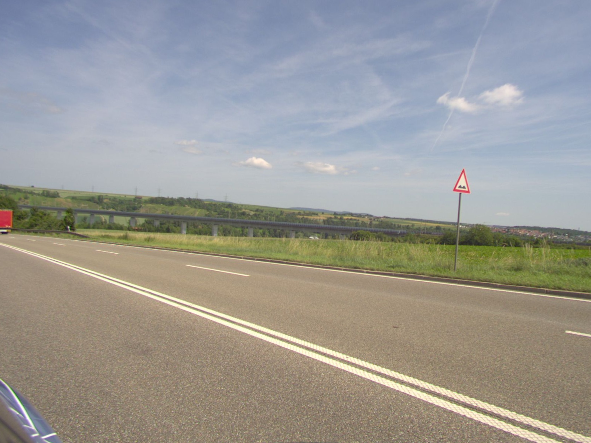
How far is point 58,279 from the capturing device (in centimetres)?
1071

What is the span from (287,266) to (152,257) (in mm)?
8087

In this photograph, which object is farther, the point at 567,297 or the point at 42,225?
the point at 42,225

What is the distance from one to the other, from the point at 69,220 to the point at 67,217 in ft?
2.54

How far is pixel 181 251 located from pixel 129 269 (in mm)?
9156

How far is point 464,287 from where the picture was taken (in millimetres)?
9128

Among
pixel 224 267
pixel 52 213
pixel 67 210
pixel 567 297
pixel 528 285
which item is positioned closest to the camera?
pixel 567 297

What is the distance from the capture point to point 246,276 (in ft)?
36.4

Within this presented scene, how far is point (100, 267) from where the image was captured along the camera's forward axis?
45.8ft

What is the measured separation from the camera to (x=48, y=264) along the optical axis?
15.0 m

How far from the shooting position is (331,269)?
42.5ft

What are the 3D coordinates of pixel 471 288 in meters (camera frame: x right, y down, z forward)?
(4.36, 1.61, 8.92)

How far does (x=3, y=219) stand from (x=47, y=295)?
67546mm

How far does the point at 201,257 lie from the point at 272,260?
493 cm

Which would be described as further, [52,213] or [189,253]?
[52,213]

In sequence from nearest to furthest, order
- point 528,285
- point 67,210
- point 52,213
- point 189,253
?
point 528,285 → point 189,253 → point 67,210 → point 52,213

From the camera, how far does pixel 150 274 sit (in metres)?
11.5

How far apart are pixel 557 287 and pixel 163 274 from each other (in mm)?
10773

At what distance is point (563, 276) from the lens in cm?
928

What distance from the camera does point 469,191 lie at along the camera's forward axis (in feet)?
36.0

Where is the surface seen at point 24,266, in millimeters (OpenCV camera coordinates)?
(-10062, 1641, 14190)

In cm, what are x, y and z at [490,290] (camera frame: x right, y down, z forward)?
(467, 160, 862)

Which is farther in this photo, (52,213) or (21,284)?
(52,213)
